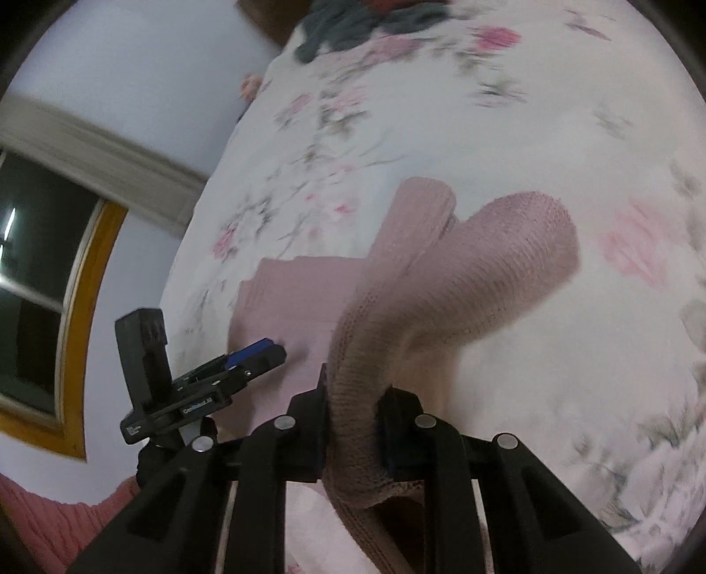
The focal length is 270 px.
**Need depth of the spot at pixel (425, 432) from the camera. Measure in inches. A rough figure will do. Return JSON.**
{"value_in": 3}

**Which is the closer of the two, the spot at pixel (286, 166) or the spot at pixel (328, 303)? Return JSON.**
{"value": "spot at pixel (328, 303)"}

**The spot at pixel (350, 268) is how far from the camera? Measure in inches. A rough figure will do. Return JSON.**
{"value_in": 12}

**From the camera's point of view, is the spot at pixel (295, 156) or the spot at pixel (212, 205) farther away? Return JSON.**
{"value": "spot at pixel (212, 205)"}

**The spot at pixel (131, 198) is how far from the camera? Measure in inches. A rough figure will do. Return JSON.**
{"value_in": 36}

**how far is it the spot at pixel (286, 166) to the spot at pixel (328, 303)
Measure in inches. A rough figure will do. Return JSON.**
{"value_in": 14}

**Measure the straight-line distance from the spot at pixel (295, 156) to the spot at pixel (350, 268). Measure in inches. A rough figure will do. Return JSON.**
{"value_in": 14}

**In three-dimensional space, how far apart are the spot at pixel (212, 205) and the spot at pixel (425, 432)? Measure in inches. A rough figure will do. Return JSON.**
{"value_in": 34}

